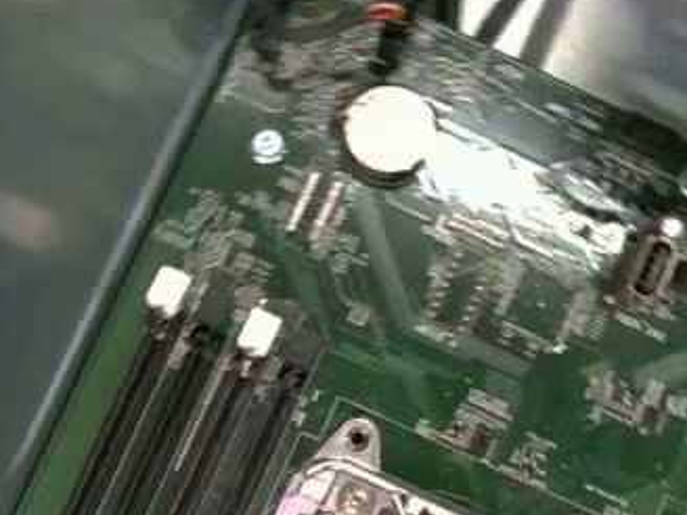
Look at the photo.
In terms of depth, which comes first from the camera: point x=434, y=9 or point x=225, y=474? Point x=225, y=474.
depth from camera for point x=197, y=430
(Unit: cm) ~18 cm.
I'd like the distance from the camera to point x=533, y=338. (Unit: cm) ~19 cm.
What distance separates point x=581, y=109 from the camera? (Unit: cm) ~20 cm.
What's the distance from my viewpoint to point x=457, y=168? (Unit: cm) ~20 cm.
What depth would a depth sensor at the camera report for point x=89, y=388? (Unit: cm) ~18 cm.
